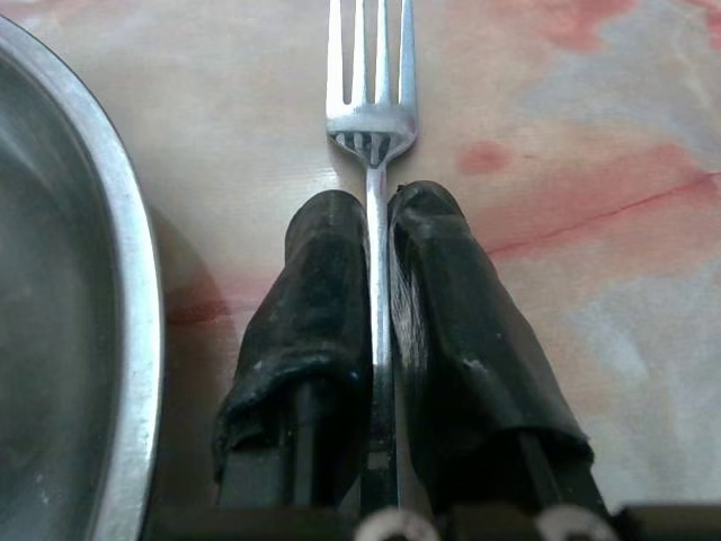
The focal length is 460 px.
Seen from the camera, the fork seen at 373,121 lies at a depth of one hundred fifteen millimetres.
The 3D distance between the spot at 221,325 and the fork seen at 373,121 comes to sixty-three millimetres.
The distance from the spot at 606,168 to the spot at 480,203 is thirty-seven millimetres.
